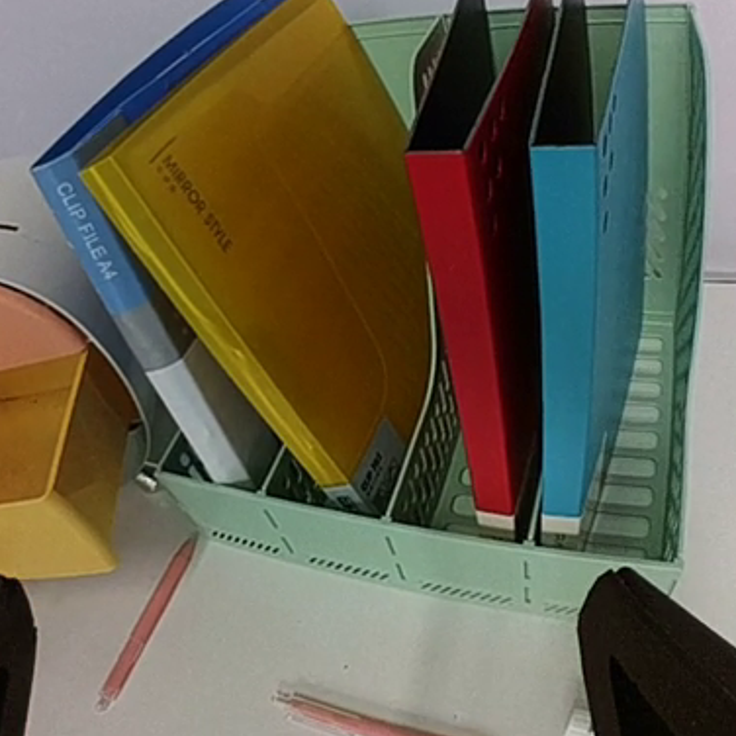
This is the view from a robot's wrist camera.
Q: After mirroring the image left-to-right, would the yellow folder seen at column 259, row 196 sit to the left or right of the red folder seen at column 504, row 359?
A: Right
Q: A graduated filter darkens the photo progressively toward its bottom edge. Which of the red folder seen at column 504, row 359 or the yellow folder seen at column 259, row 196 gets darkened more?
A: The red folder
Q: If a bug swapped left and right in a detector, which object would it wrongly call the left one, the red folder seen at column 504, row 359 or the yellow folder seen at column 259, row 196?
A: The red folder
